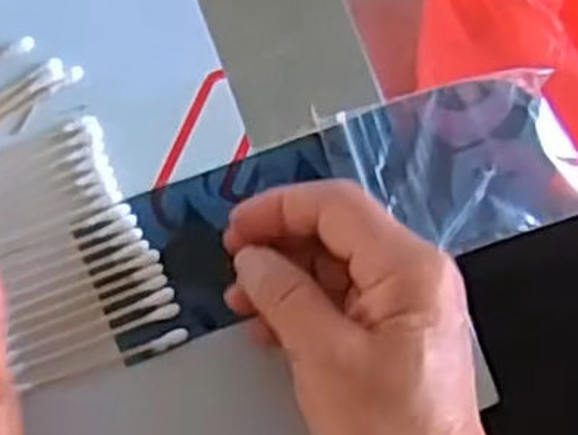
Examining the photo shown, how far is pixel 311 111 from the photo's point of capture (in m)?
0.380

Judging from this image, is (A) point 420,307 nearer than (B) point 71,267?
Yes

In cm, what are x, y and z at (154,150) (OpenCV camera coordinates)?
(-5.3, -2.6, 37.0)

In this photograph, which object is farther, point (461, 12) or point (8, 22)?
point (461, 12)

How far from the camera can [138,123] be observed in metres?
0.370

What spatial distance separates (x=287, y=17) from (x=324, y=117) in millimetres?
44

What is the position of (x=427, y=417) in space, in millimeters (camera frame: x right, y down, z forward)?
(42, 61, 293)

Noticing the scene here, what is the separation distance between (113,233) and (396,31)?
0.551 m

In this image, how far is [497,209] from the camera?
0.384 meters

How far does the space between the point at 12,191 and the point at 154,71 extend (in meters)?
0.073

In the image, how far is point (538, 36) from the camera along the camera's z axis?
23.02 inches

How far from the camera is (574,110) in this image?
1.953 ft

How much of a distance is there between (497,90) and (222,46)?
0.114 m

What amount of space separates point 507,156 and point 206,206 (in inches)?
4.86

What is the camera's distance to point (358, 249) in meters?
0.312

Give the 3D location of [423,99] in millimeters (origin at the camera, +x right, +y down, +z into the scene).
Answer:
(54, -47, 385)

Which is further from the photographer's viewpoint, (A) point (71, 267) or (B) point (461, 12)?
(B) point (461, 12)

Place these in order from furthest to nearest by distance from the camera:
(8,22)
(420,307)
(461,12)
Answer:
(461,12) → (8,22) → (420,307)

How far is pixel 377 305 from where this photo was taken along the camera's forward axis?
11.96 inches

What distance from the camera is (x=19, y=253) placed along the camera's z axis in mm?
354

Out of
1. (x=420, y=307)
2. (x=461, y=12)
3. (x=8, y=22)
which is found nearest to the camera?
(x=420, y=307)

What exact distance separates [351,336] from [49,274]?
0.125 metres

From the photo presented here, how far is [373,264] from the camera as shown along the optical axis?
1.009ft
